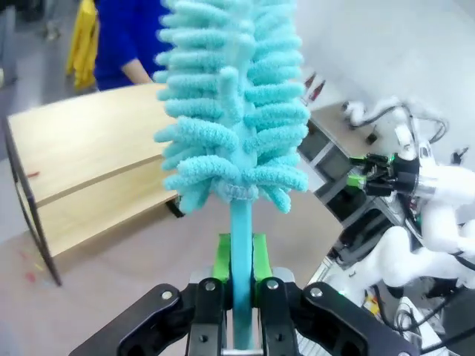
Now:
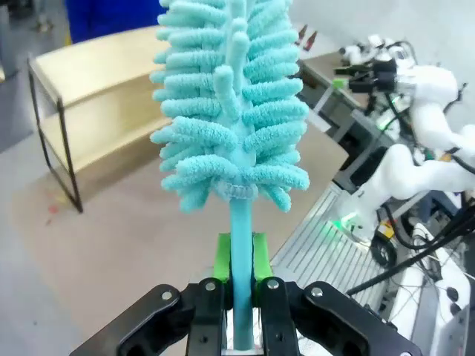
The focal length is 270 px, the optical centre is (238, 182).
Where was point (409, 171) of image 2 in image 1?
[405, 258]
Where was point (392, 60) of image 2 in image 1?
[417, 159]
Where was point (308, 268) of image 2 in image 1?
hidden
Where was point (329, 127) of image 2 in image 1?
[324, 183]
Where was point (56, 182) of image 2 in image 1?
[34, 246]
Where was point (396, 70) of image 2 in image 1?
[419, 171]
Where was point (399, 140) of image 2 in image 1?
[394, 203]
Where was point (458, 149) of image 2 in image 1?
[463, 252]
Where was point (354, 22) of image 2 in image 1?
[361, 72]
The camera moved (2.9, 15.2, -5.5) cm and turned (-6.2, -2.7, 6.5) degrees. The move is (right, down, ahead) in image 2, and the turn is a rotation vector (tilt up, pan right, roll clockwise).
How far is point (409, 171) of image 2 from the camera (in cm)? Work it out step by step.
Same point in image 1: (405, 258)
Lens distortion: too large to triangulate
Depth by eye ~ 80.7 cm
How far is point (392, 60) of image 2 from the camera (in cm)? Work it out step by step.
Same point in image 1: (417, 159)
Lens distortion: too large to triangulate
Depth by eye ~ 53.9 cm
